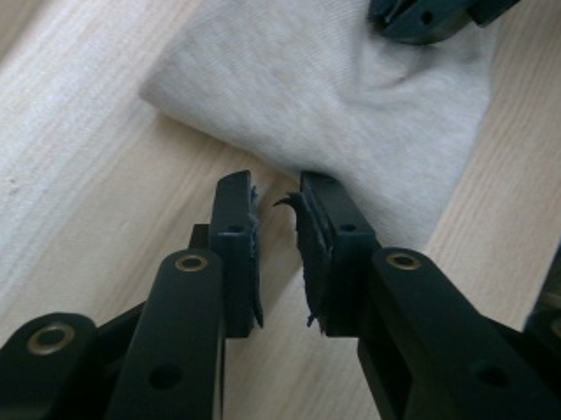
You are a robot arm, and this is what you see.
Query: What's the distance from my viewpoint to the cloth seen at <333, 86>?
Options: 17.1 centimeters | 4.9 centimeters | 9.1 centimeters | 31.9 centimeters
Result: 9.1 centimeters
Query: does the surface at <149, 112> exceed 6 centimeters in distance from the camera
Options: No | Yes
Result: Yes
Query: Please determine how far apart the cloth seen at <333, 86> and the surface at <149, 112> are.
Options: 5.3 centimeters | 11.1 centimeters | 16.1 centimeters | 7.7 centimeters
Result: 5.3 centimeters
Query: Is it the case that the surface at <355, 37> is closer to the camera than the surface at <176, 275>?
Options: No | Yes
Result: No
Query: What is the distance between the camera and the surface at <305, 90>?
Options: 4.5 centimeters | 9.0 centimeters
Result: 9.0 centimeters
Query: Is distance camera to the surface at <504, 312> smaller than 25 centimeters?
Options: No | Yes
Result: Yes
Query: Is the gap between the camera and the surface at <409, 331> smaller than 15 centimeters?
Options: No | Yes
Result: Yes
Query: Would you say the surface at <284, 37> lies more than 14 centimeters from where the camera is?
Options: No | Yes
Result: No
